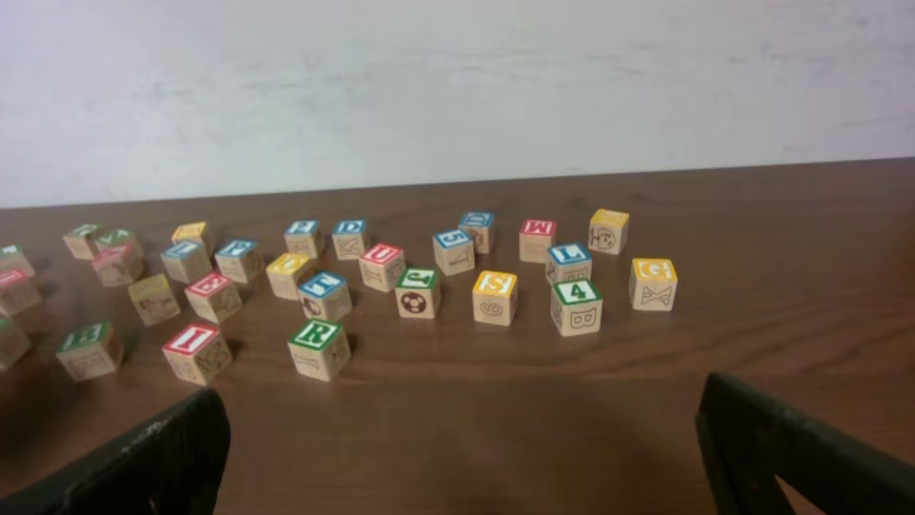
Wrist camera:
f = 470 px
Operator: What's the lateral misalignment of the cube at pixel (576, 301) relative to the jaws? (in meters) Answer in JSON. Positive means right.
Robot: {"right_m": 0.089}
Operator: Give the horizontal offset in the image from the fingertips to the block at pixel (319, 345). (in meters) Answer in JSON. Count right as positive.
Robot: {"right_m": -0.093}
